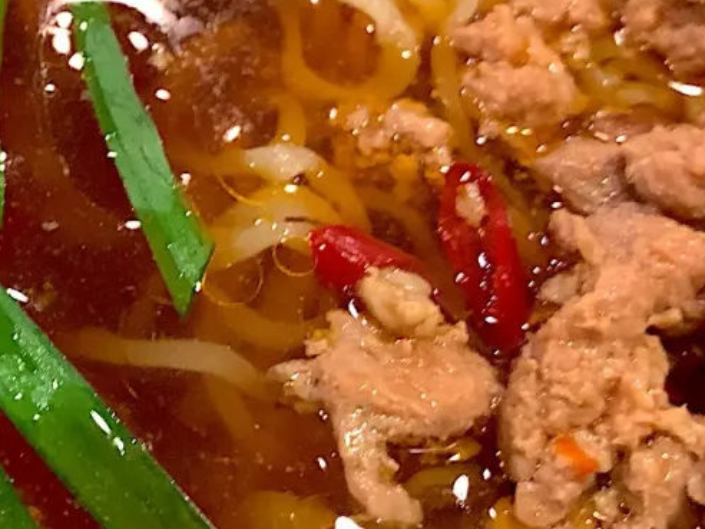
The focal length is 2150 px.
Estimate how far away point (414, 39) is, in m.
0.306
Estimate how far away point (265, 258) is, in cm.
28.4
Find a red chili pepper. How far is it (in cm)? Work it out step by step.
Location: (483, 257)
Edge pixels: (457, 164), (512, 353)
Apparent size = sqrt((512 - 457)**2 + (353 - 164)**2) = 197 px
True size ~ 2.6 cm
Depth = focal length * true size / apparent size = 2150 * 2.6 / 197 = 28.4 cm
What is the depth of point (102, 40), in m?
0.294
